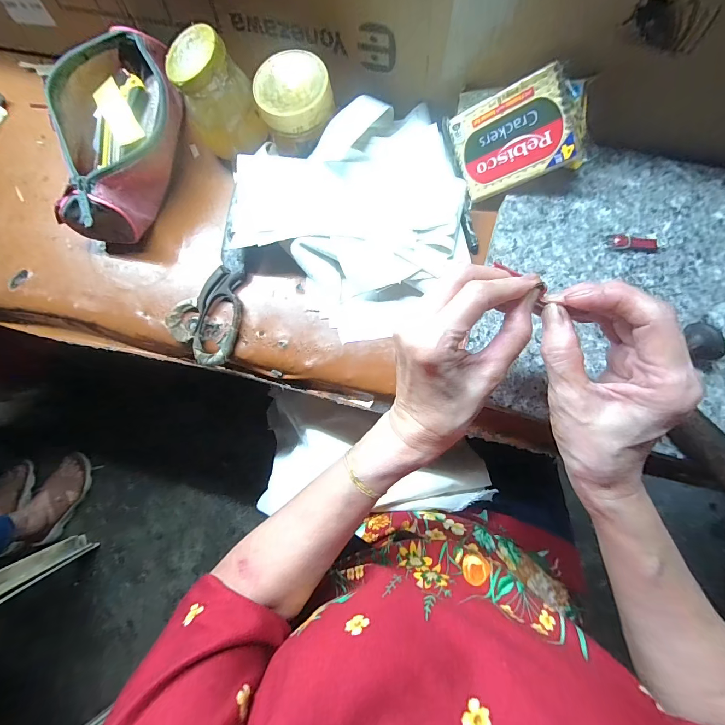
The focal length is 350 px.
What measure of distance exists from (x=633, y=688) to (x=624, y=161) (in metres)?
0.400

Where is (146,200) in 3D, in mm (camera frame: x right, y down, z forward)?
(-223, -167, 363)

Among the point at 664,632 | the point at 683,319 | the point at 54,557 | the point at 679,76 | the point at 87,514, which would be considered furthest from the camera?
the point at 87,514

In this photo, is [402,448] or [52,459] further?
[52,459]

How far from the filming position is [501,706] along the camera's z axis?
0.176 meters

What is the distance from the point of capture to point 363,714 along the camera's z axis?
0.165 metres

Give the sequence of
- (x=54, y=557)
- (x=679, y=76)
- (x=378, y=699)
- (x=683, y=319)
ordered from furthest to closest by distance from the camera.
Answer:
(x=54, y=557) → (x=679, y=76) → (x=683, y=319) → (x=378, y=699)

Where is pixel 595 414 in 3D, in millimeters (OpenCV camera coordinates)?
(134, 30, 202)

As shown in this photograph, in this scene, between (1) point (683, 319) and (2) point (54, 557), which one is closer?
(1) point (683, 319)

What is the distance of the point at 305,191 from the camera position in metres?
0.338

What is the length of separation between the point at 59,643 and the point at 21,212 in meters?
1.025

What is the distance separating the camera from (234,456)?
0.941m

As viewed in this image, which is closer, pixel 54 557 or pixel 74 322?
pixel 74 322

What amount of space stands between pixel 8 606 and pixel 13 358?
51.6 cm

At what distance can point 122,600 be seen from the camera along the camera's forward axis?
874 mm

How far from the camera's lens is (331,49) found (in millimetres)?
331

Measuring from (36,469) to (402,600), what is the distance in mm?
1184

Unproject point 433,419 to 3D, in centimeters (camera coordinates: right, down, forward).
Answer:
(4.4, 3.5, 21.7)

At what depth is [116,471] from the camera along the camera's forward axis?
38.72 inches

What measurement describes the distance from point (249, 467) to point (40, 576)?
0.493 m

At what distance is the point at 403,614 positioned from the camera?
22.1 cm

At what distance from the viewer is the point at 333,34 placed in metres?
0.320

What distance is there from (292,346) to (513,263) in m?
0.219
